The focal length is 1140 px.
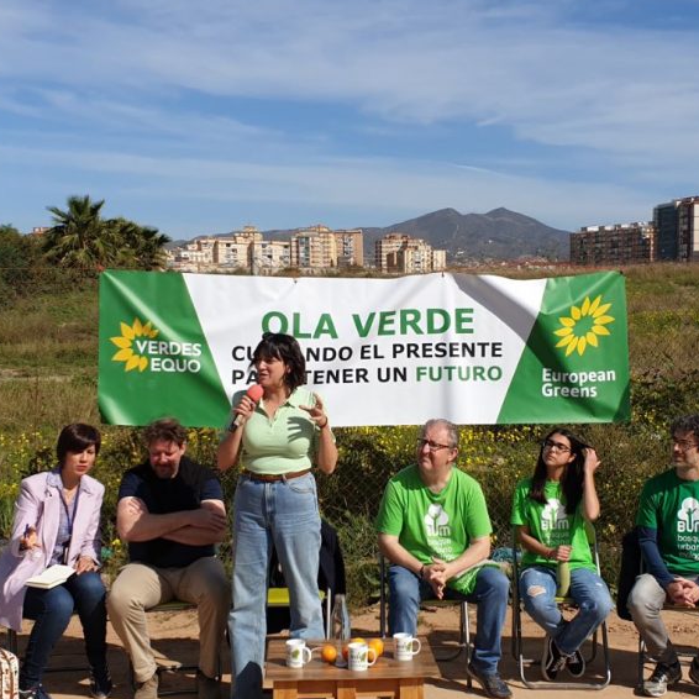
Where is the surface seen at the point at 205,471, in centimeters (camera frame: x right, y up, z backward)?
(-80, -68, -631)

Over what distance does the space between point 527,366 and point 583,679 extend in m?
2.15

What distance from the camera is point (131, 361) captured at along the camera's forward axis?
7036 millimetres

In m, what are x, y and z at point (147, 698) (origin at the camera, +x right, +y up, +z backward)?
(-1.01, -1.75, -5.68)

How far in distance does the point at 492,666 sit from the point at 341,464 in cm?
284

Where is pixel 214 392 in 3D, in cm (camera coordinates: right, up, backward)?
(-84, -27, -711)

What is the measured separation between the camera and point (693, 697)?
578cm

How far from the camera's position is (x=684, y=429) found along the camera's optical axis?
613 centimetres

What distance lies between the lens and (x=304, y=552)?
19.0ft

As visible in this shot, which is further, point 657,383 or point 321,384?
point 657,383

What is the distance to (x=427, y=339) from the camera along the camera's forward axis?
729 centimetres

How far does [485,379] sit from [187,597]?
96.7 inches

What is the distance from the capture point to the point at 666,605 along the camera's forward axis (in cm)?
597

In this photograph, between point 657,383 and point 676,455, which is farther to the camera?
point 657,383

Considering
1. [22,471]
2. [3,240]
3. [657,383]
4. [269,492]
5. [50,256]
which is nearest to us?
[269,492]

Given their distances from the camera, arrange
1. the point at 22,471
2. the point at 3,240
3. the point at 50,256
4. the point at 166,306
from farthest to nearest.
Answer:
the point at 3,240
the point at 50,256
the point at 22,471
the point at 166,306

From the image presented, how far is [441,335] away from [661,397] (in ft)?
11.0

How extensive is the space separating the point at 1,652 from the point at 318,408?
6.39ft

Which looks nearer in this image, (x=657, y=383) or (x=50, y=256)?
(x=657, y=383)

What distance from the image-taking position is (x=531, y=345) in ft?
24.1

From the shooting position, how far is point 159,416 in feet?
23.1

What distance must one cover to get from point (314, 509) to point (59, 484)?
142cm

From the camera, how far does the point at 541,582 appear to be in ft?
20.1
